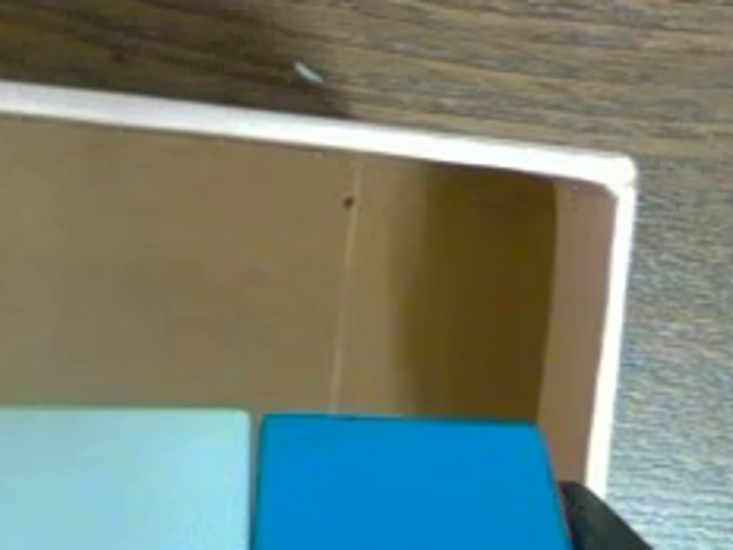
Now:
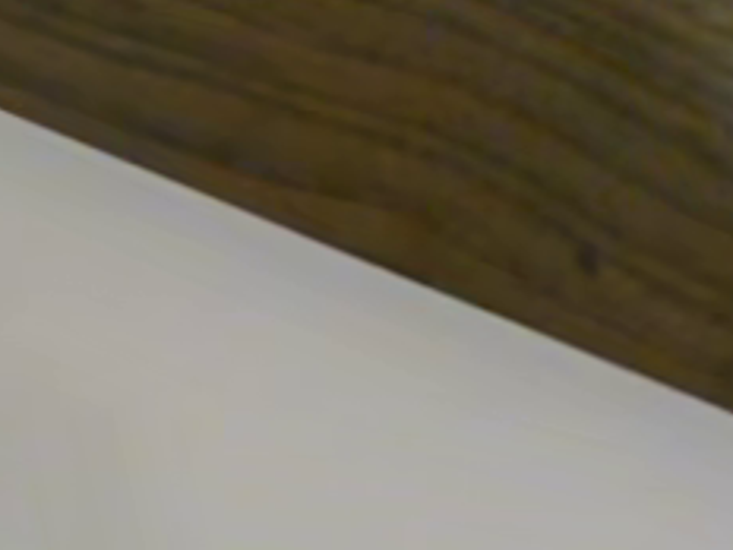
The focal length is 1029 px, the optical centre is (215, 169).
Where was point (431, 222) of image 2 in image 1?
[13, 60]
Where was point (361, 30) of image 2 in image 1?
out of view
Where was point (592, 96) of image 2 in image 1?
out of view
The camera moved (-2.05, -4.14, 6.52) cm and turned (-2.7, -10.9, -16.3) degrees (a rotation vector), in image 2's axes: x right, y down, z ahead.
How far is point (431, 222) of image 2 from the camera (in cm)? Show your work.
Match in image 1: (13, 60)
Lens distortion: small
With the camera's turn undone = (13, 60) rotated by (2.7, 10.9, 16.3) degrees = (253, -11)
Parallax in y = -11 - 222 = -233 px
Pixels from centre = -11 - 169 = -180 px
Depth = (focal length * move down - pixels from centre * move ahead) / parallax = (1029 * (-4.14) - (-180) * 6.52) / (-233) = (-4260.06 - (-1173.6)) / (-233) = -3086.46 / (-233) = 13.2 cm
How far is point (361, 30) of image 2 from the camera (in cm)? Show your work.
Match in image 1: out of view, so can't triangulate
Depth by eye ~ 13.1 cm
